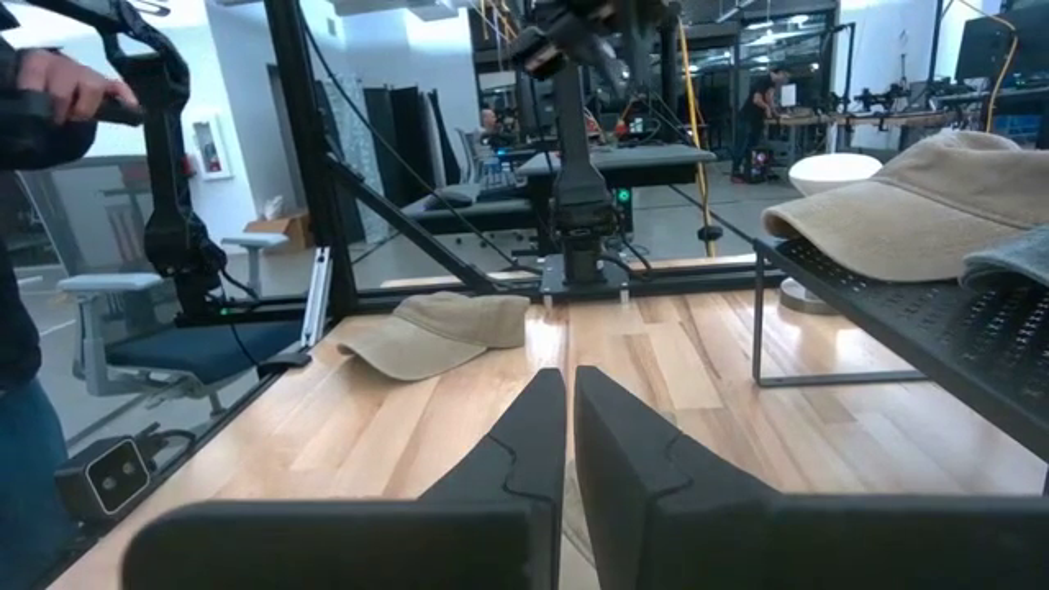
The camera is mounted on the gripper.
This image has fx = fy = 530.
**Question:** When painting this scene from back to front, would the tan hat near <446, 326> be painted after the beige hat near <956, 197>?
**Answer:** No.

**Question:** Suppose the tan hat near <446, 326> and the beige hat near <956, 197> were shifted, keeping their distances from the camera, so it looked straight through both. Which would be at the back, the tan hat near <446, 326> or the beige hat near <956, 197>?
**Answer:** The tan hat.

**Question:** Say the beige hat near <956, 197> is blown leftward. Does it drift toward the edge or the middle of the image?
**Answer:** The middle.

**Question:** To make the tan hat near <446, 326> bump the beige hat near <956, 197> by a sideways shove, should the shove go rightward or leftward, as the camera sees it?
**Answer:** Rightward.

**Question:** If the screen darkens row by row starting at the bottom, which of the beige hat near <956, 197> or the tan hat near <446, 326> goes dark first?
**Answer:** The tan hat.

